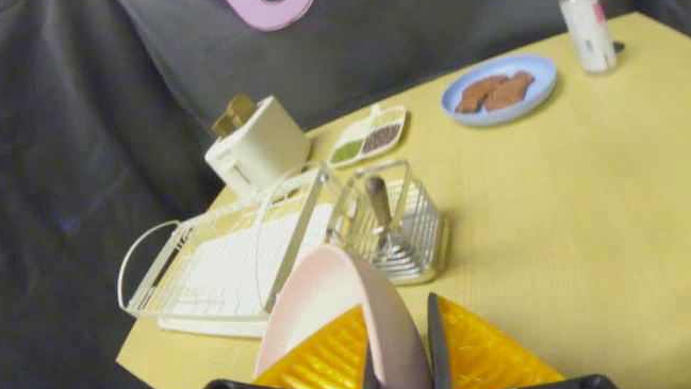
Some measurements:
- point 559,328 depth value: 21.8 centimetres
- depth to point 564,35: 59.5 centimetres
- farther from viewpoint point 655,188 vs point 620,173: Point 620,173
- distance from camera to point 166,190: 93.7 centimetres
